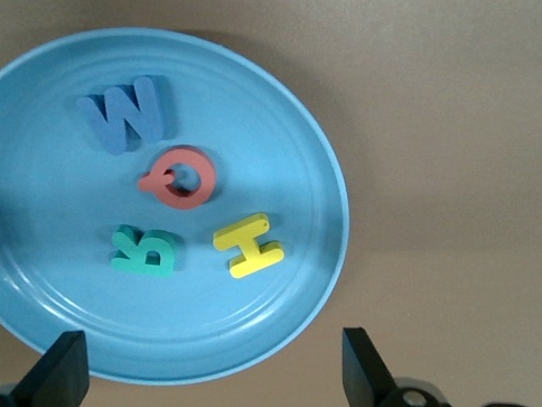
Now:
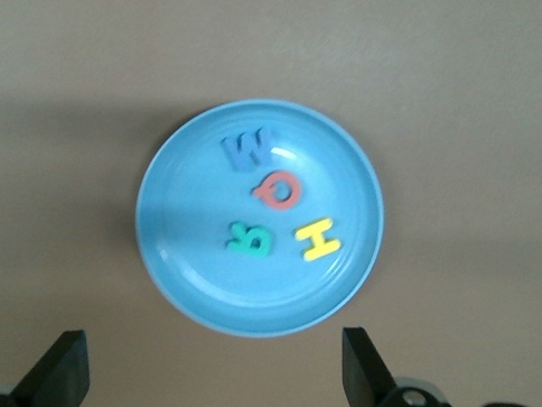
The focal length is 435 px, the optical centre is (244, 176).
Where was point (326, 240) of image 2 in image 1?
[263, 248]
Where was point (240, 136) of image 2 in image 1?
[103, 93]
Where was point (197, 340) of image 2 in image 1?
[92, 379]
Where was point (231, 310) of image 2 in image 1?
[128, 348]
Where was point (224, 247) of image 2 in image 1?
[106, 263]
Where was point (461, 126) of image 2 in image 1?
[485, 57]
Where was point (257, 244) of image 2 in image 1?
[155, 259]
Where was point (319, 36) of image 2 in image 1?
out of view
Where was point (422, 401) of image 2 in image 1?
on the gripper
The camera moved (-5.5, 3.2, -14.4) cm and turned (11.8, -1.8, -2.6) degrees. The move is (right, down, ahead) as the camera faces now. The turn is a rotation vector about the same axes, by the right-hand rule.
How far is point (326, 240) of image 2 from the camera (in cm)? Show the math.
In image 1: (263, 248)
Lens distortion: small
Without the rotation = (263, 248) rotated by (-11.8, 1.8, 2.6) degrees = (273, 346)
Parallax in y = 346 - 240 = 106 px
Pixels from centre = 346 - 176 = 170 px
Depth = (focal length * move down - pixels from centre * move ahead) / parallax = (435 * 3.2 - 170 * (-14.4)) / 106 = (1392 - (-2448)) / 106 = 3840 / 106 = 36.2 cm
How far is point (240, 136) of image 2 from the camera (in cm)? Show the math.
In image 1: (103, 93)
Lens distortion: small
Without the rotation = (103, 93) rotated by (-11.8, 1.8, 2.6) degrees = (122, 178)
Parallax in x = 122 - 240 = -118 px
Pixels from centre = 122 - 244 = -122 px
Depth = (focal length * move right - pixels from centre * move ahead) / parallax = (435 * (-5.5) - (-122) * (-14.4)) / (-118) = (-2392.5 - 1756.8) / (-118) = -4149.3 / (-118) = 35.2 cm
